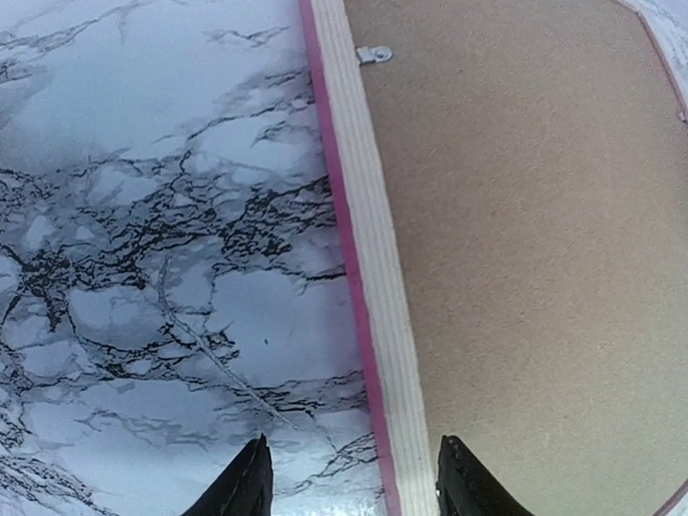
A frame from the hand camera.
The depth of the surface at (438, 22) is 16 cm.
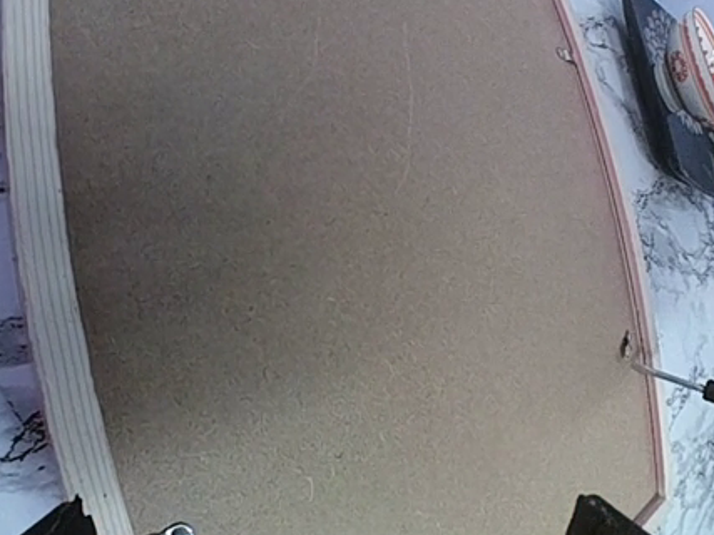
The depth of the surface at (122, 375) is 14 cm.
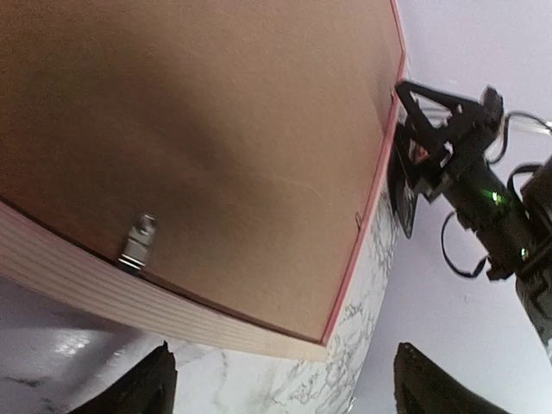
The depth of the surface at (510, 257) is 21 cm.
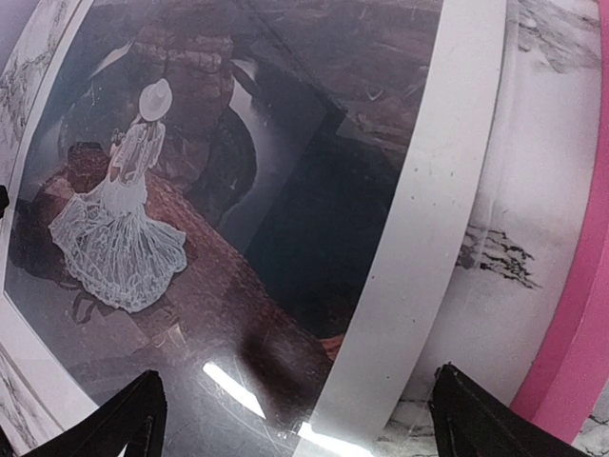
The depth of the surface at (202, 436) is 12 cm.
